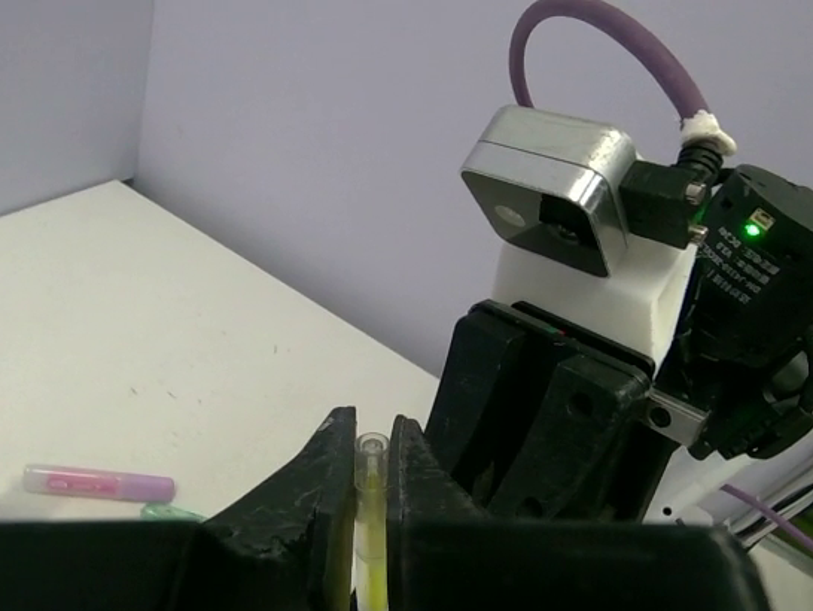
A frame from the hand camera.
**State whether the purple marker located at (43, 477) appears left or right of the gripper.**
left

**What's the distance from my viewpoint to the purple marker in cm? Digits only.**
47.7

